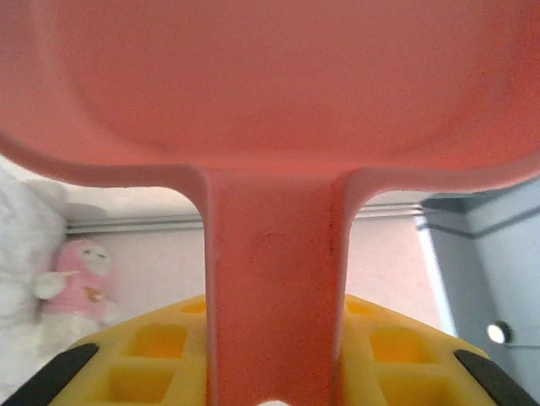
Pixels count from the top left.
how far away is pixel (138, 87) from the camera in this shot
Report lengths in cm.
11.2 cm.
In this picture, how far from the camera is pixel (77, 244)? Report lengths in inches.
30.4 in.
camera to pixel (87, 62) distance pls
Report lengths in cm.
11.2 cm.
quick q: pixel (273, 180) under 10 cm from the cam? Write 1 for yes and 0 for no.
1
